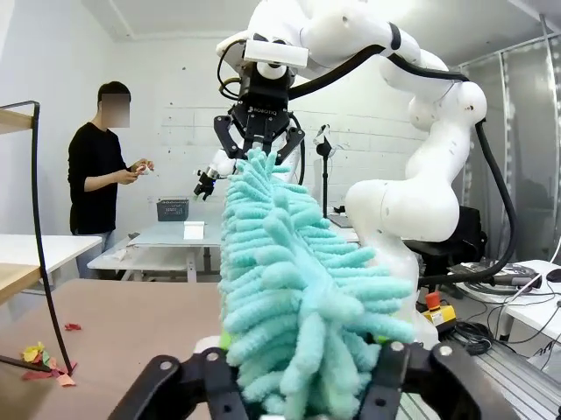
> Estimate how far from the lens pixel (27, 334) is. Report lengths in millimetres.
Approx. 398 mm
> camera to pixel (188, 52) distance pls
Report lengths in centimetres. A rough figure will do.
Approx. 288 cm
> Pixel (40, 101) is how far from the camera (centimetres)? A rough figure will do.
Approx. 154 cm
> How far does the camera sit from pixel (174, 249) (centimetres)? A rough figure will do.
Approx. 191 cm
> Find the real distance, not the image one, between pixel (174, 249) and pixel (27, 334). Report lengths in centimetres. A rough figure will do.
Approx. 153 cm
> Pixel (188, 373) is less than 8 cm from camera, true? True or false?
False
